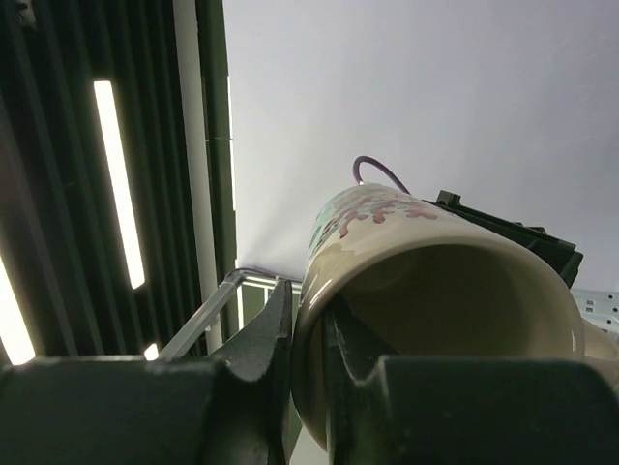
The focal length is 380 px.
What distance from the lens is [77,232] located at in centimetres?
205.4

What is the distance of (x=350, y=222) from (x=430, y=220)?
0.032m

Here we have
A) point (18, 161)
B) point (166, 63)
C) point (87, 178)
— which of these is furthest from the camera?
point (166, 63)

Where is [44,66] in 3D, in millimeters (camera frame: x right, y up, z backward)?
(-1250, 792, -1743)

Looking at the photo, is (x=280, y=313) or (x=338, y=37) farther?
(x=338, y=37)

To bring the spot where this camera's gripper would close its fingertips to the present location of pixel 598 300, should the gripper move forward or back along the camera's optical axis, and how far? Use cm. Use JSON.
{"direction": "forward", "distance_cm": 40.2}

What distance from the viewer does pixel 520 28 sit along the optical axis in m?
0.676

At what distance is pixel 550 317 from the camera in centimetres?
13.1

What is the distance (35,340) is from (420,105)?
7.298ft

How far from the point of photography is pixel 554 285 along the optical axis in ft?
0.404

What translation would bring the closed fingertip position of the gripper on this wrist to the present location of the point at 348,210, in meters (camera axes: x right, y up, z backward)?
(0.017, 0.030, -0.011)

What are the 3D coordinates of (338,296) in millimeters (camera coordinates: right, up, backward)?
(8, -18, -117)

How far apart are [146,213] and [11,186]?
701mm

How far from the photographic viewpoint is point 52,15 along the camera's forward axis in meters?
1.763

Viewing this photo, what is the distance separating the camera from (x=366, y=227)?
0.441 feet

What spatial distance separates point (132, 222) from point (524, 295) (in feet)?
8.014

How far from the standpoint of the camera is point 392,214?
0.137m

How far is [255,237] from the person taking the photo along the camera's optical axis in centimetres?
101.8

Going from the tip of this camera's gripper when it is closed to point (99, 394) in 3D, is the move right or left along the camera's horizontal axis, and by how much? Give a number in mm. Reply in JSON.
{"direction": "left", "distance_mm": 16}

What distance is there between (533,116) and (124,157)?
207.8cm

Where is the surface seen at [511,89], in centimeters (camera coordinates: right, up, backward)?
(38.0, 28.2, -72.1)

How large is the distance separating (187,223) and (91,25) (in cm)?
126.4

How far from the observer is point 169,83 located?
2.263 meters

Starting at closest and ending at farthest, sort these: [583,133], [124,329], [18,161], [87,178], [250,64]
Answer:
[583,133], [250,64], [18,161], [87,178], [124,329]

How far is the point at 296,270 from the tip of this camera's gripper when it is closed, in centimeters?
88.7

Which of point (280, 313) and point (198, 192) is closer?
point (280, 313)

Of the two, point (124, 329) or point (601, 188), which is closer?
point (601, 188)
